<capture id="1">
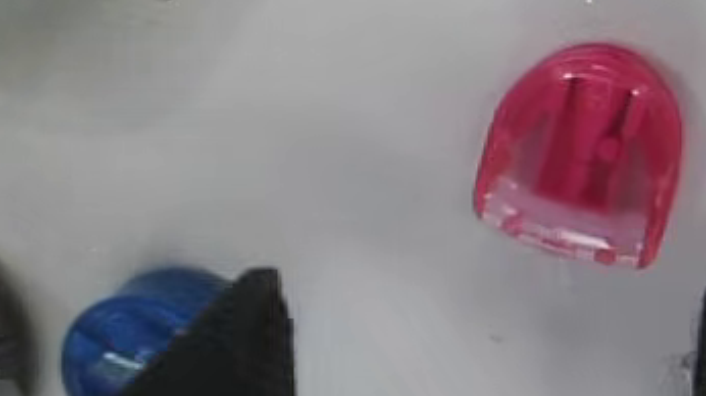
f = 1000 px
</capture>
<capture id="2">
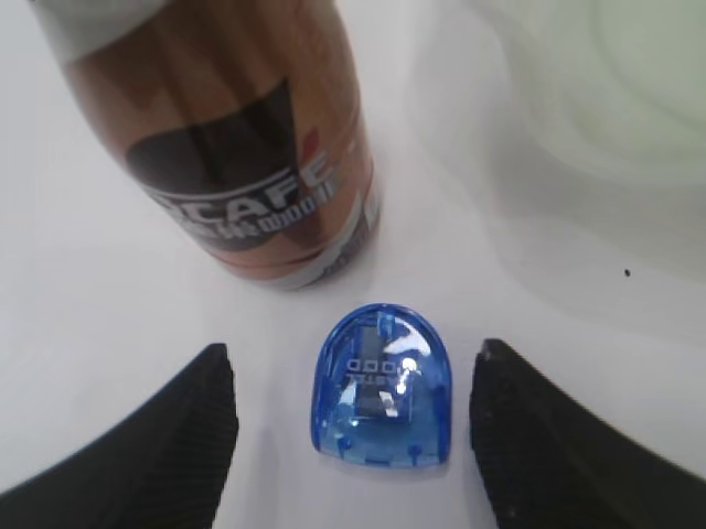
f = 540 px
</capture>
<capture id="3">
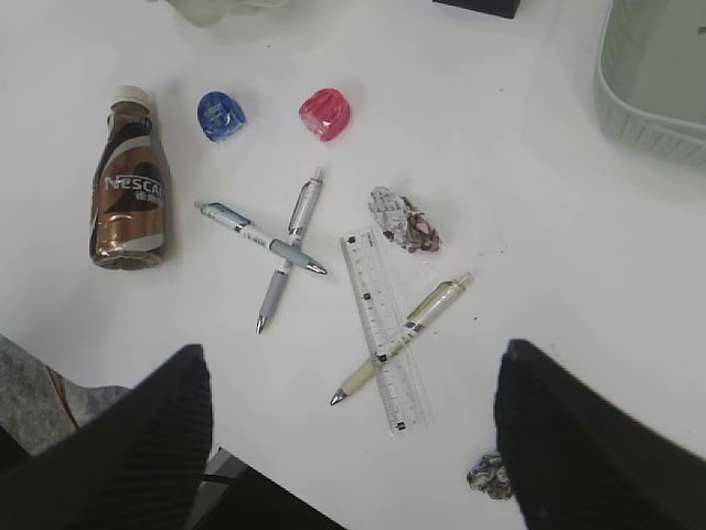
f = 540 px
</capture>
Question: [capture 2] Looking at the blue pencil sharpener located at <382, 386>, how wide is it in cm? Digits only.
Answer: 4

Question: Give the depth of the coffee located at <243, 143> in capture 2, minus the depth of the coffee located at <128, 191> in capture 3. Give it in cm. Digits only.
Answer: -36

